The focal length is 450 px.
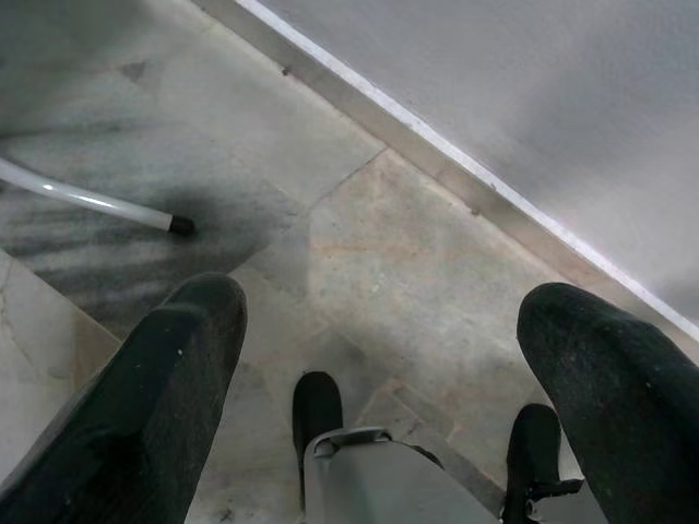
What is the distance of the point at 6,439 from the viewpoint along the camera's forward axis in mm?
596

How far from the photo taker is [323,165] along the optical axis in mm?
682

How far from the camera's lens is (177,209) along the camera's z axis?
0.665 metres

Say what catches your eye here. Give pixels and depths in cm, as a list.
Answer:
- thin white table leg (98,202): 60.9 cm
- pale stone floor (362,239): 66.3 cm

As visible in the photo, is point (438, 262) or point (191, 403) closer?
point (191, 403)

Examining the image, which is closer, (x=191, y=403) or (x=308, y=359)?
(x=191, y=403)

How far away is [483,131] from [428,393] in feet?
1.283

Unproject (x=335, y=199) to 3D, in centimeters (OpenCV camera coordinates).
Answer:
(-3.1, -9.6, 68.1)

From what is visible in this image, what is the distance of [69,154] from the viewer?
2.202 feet

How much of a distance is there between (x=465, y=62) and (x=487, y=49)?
38 mm

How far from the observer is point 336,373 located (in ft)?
2.158

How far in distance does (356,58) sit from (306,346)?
0.421 metres

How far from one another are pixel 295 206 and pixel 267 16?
0.307 m

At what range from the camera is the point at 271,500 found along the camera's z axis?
599 millimetres

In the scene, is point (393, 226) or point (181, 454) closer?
point (181, 454)

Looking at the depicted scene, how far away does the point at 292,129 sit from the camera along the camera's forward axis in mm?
693

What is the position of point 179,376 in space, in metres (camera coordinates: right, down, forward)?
(-0.025, 0.016, 0.064)

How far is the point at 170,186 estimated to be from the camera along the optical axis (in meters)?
0.671
